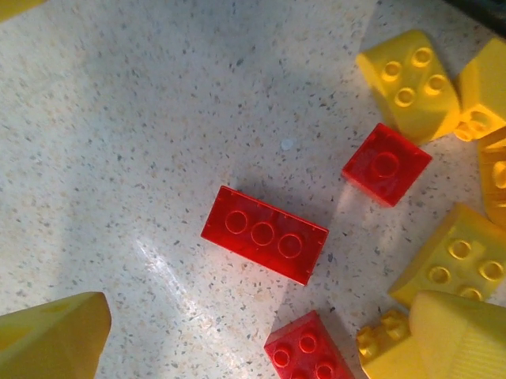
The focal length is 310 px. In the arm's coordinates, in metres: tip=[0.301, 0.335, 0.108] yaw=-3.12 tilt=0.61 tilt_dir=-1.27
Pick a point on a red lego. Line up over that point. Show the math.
Red lego: at (262, 233)
Going straight down, the gripper lands at: (284, 274)
Gap right in the image ≈ -0.012 m
Gap up in the image ≈ 0.021 m
Image right, in the arm's axes = (cos(yaw), sin(yaw)) = (cos(-3.12), sin(-3.12)) = (-1.000, -0.022)
Image up, in the arm's axes = (-sin(yaw), cos(yaw)) = (0.022, -1.000)
Move = gap right × image right + gap up × image up = -0.012 × (-1.000, -0.022) + 0.021 × (0.022, -1.000) = (0.012, -0.021) m
Goal = tip + move = (0.301, 0.335) + (0.012, -0.021) = (0.313, 0.314) m
Distance to move = √(0.012² + (-0.021)²) = 0.024 m
Lined up before moving (within 0.02 m)? 0.024 ≥ 0.02, so no
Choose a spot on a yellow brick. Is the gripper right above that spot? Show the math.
Yellow brick: at (413, 91)
Going straight down, the gripper lands at: (284, 274)
Gap right in the image ≈ 0.069 m
Gap up in the image ≈ 0.093 m
Image right, in the arm's axes = (cos(yaw), sin(yaw)) = (cos(-3.12), sin(-3.12)) = (-1.000, -0.022)
Image up, in the arm's axes = (-sin(yaw), cos(yaw)) = (0.022, -1.000)
Move = gap right × image right + gap up × image up = 0.069 × (-1.000, -0.022) + 0.093 × (0.022, -1.000) = (-0.067, -0.095) m
Goal = tip + move = (0.301, 0.335) + (-0.067, -0.095) = (0.234, 0.240) m
Distance to move = √((-0.067)² + (-0.095)²) = 0.116 m
Lined up (within 0.02 m)? 0.116 ≥ 0.02, so no
